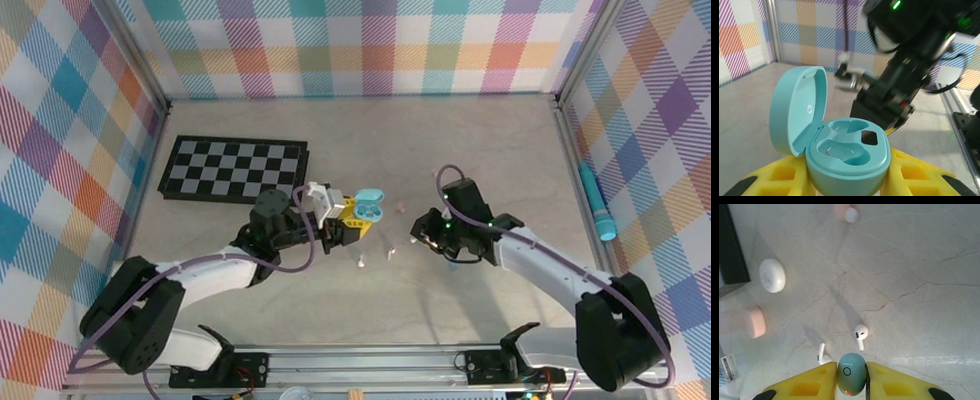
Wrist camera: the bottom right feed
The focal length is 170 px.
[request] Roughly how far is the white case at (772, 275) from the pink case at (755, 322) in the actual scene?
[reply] 0.121 metres
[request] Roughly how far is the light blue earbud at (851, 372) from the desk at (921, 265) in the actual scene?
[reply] 0.100 metres
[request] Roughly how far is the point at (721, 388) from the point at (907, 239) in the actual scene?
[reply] 0.781 metres
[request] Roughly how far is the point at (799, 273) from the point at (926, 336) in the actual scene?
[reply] 0.172 metres
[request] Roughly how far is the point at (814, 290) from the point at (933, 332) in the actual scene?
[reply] 0.143 metres
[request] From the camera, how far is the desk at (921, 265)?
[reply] 0.136 metres
